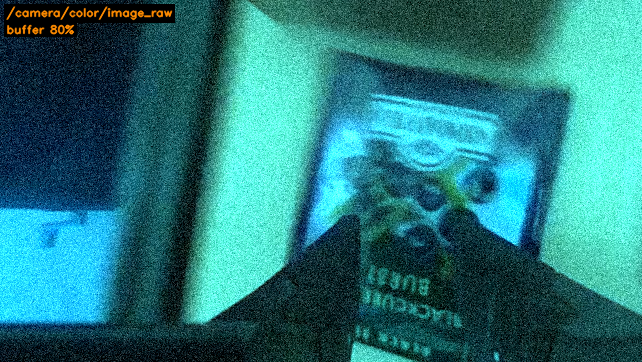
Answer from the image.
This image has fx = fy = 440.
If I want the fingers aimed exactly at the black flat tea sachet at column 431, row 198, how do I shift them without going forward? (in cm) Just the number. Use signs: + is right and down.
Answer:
[0.5, -1.0]
